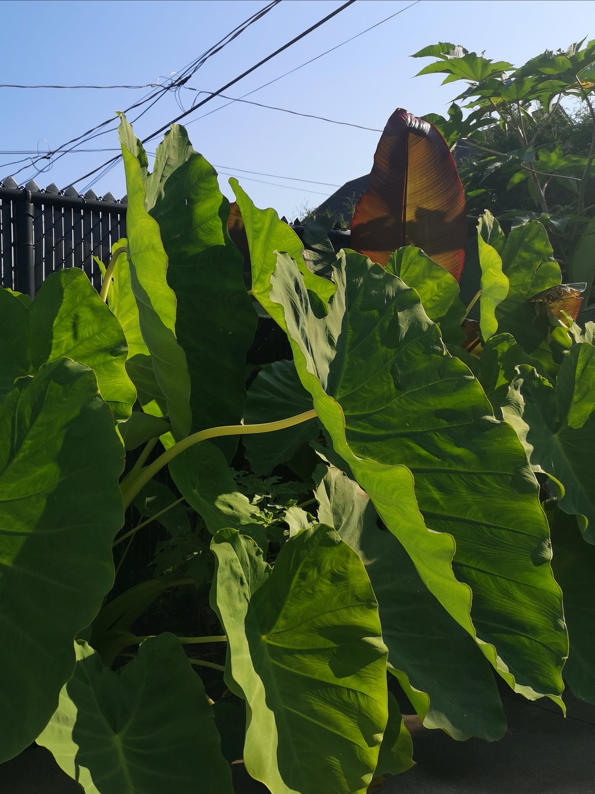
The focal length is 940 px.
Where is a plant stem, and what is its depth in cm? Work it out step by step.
Location: (196, 439)
Edges: (120, 483), (312, 409)
Size in pixels = √((312 - 120)² + (483 - 409)²) = 206 px
Actual size ≈ 30.6 cm
Depth = focal length · actual size / size in pixels = 940 · 30.6 / 206 = 139.6 cm
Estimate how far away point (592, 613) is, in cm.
155.2
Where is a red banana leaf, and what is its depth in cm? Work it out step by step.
Location: (411, 197)
Edges: (402, 108), (415, 245)
Size in pixels = √((415 - 402)² + (245 - 108)²) = 138 px
Actual size ≈ 28.3 cm
Depth = focal length · actual size / size in pixels = 940 · 28.3 / 138 = 192.8 cm
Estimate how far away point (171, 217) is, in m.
1.596
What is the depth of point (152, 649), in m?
1.278
